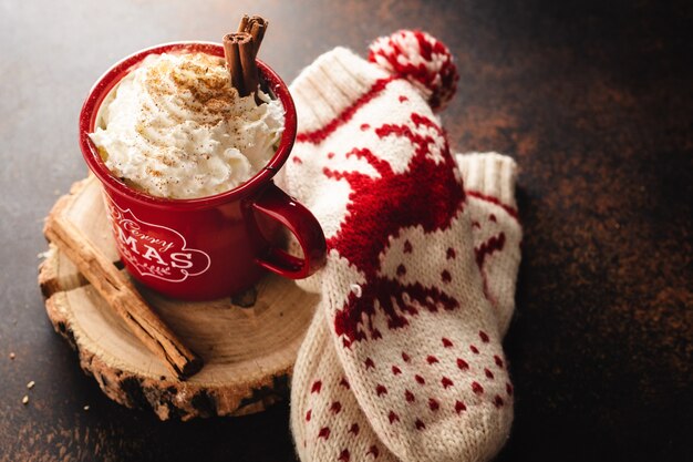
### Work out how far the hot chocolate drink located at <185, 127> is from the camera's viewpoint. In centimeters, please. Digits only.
44.4

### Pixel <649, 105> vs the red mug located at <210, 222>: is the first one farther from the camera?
Yes.

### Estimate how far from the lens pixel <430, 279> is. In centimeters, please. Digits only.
52.0

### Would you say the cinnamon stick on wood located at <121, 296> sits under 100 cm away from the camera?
Yes.

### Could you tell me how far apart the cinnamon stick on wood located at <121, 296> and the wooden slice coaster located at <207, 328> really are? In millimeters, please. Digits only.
42

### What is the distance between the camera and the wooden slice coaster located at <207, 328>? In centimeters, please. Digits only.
50.4

